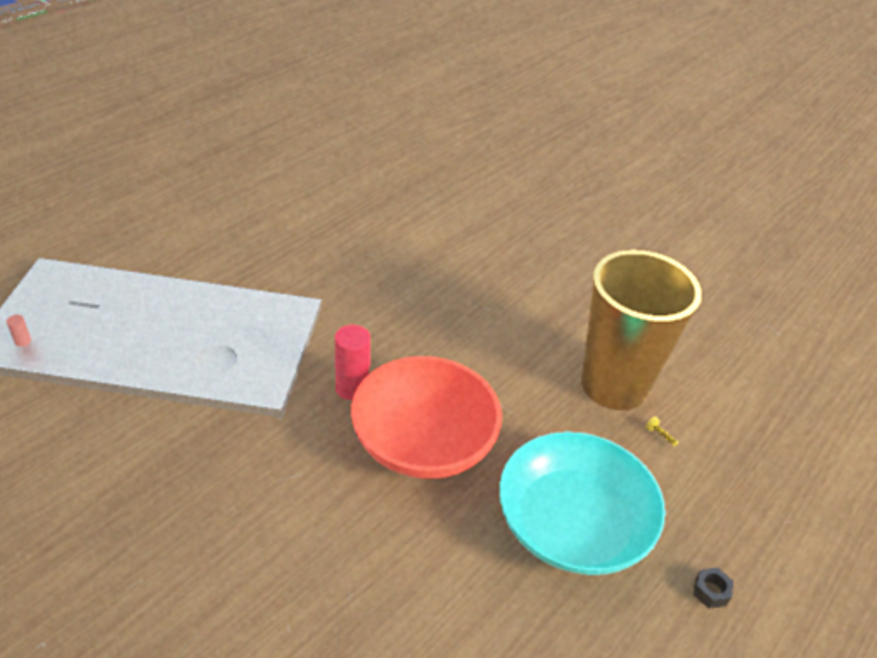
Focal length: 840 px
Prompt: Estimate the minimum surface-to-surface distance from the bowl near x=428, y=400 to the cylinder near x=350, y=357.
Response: Around 7 millimetres.

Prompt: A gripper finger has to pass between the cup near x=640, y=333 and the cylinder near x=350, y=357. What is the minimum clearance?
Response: Around 143 millimetres.

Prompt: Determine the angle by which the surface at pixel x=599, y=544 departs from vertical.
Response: Around 90°.

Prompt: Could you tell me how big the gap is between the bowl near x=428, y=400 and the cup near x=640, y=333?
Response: Around 72 millimetres.

